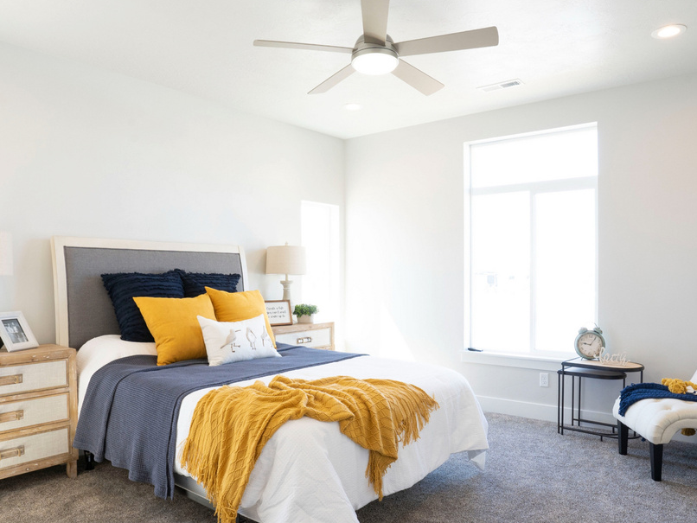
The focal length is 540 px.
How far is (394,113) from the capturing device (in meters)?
4.90

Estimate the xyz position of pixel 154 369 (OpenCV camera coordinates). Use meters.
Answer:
(-1.08, 0.61, 3.10)

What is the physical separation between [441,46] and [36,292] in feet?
9.72

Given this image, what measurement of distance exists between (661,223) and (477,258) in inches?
63.3

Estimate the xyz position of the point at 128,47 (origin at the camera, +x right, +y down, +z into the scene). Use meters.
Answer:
(-1.41, -1.37, 3.55)

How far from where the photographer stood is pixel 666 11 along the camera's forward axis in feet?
9.36

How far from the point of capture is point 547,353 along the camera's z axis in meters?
4.57

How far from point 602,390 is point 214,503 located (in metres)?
3.15

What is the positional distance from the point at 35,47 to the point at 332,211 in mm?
3048

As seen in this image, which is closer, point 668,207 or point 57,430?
point 57,430

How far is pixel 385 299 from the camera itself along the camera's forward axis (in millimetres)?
5526

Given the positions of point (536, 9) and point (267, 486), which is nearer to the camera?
point (267, 486)

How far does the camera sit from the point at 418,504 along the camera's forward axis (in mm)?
2782

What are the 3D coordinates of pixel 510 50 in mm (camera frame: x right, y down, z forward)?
(1059, -1376, 3453)

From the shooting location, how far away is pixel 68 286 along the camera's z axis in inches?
144

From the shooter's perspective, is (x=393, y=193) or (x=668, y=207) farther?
(x=393, y=193)

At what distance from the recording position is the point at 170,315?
3496mm

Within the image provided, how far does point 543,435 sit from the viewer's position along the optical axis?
13.1 ft

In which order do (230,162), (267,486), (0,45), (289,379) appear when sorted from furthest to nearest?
1. (230,162)
2. (0,45)
3. (289,379)
4. (267,486)

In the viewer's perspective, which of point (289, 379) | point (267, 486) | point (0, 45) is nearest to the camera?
point (267, 486)

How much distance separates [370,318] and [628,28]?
353 centimetres

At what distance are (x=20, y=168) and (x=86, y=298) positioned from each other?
0.92m

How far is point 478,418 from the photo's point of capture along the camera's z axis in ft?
10.2
